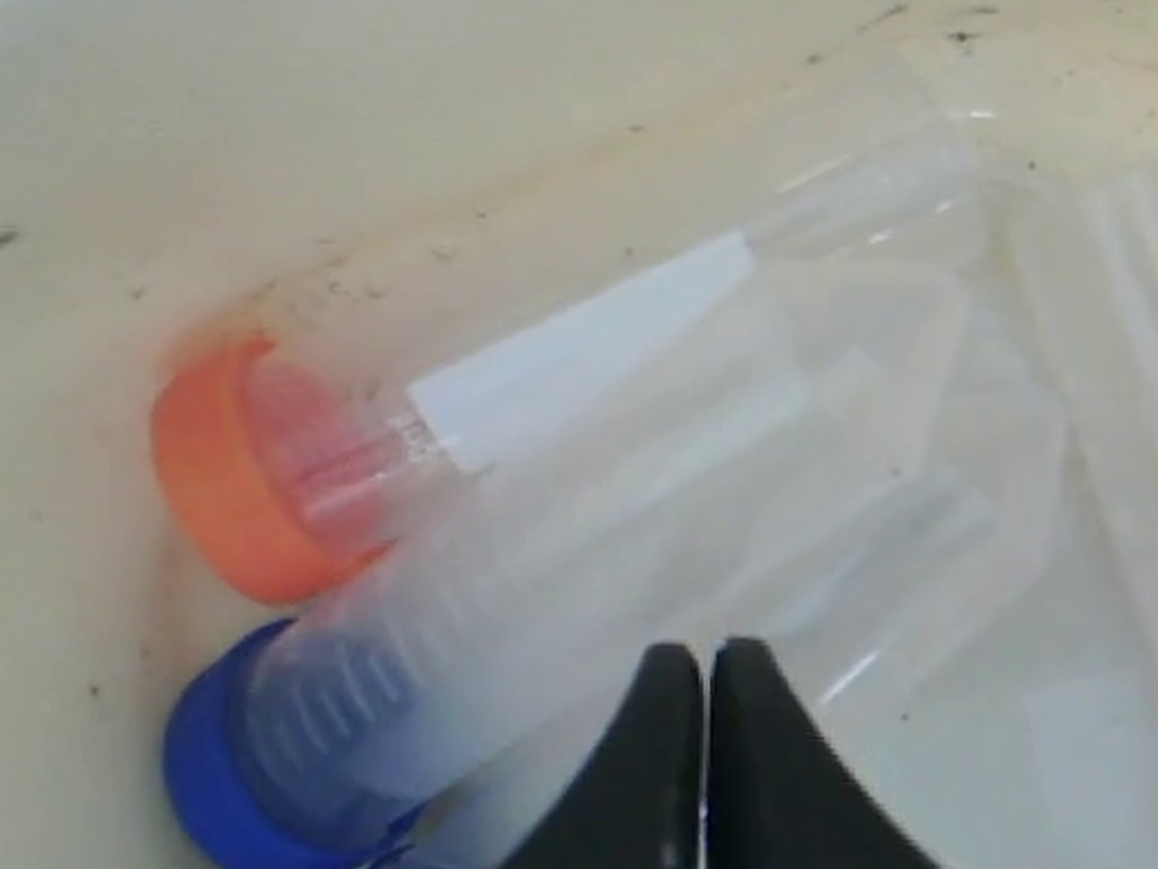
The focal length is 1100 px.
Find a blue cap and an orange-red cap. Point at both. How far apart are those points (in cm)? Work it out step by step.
Blue cap: pixel (211, 798), depth: about 13.6 cm
Orange-red cap: pixel (240, 522), depth: about 13.6 cm
Offset across the image: about 3.4 cm
Depth offset = 13.6 - 13.6 = 0.0 cm
Distance = sqrt(offset across the image^2 + depth offset^2) = sqrt(3.4^2 + 0.0^2) = 3.4 cm
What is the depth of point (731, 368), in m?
0.138
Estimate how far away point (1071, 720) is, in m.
0.140
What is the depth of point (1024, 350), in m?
0.137
